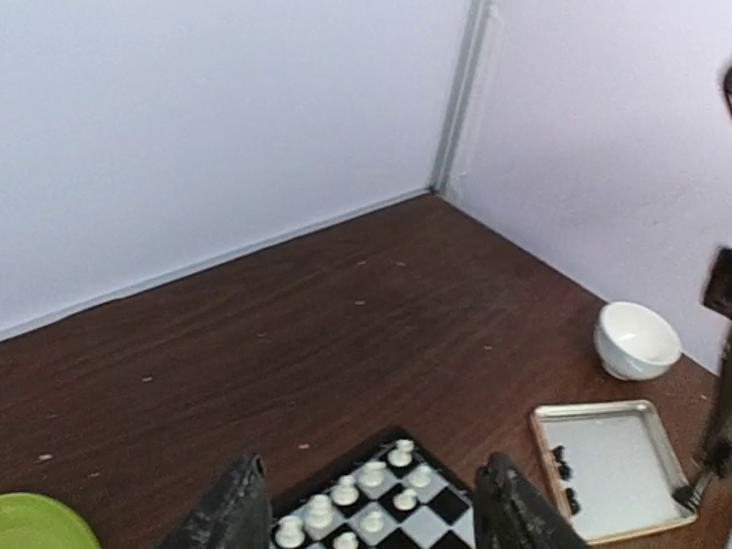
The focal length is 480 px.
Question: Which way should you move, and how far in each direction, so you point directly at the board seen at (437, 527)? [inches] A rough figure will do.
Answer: 2 inches to the right and 11 inches down, roughly.

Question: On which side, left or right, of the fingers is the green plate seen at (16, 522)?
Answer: Left for the green plate.

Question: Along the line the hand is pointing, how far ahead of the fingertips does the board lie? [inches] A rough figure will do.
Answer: The board is 6 inches ahead.

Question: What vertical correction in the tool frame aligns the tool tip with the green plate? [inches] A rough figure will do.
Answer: 10 inches down in the wrist view.

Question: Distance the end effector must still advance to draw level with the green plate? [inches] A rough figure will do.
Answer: 3 inches more.

